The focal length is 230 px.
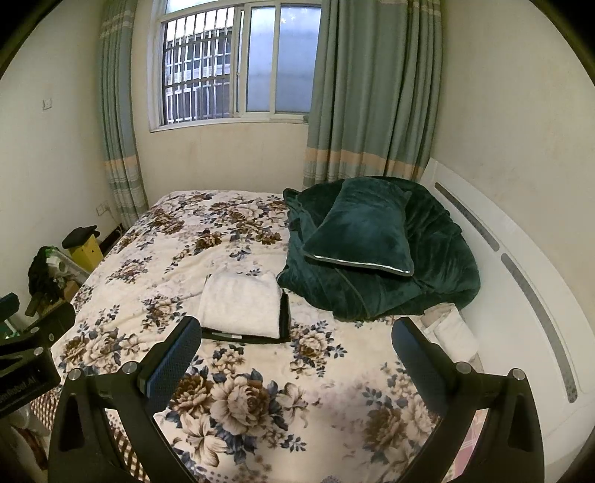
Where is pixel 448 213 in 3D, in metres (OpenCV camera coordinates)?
(0.765, -0.199, 0.948)

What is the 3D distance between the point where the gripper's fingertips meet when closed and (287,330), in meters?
0.563

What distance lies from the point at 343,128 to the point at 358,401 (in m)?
1.419

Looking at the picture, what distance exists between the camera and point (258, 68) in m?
1.190

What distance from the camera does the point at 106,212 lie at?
60.36 inches

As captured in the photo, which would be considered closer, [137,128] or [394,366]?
[394,366]

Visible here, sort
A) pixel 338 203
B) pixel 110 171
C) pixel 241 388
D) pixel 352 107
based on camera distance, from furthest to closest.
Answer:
pixel 110 171, pixel 352 107, pixel 338 203, pixel 241 388

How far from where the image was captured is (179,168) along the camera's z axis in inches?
60.63

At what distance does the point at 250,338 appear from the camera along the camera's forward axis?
64.6 centimetres

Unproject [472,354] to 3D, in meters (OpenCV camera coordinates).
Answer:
(0.645, 0.371, 0.582)

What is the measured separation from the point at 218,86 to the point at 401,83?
1.280 meters

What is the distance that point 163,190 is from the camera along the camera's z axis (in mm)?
1659

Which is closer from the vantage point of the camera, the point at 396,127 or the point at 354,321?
the point at 354,321

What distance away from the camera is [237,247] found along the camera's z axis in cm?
99.5

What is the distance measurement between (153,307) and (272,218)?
2.399 feet

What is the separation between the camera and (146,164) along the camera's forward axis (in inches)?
59.32

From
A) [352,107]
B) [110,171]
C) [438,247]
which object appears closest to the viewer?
[438,247]

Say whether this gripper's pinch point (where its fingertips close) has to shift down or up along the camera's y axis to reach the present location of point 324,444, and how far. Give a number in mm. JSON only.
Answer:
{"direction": "down", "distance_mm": 444}

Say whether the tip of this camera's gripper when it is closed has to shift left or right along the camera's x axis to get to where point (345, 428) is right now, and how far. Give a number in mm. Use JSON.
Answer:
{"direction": "right", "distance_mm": 127}

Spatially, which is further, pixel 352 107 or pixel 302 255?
pixel 352 107

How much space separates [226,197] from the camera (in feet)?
4.477

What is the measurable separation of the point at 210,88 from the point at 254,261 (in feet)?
4.620

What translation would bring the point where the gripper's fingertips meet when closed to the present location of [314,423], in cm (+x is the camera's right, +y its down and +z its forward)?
(4.6, 40.5, 33.9)

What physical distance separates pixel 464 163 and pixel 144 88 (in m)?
2.224

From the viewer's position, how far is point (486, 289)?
2.202 feet

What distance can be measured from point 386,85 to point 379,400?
1566 millimetres

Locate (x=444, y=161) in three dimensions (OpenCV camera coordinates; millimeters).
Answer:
(894, -551, 1076)
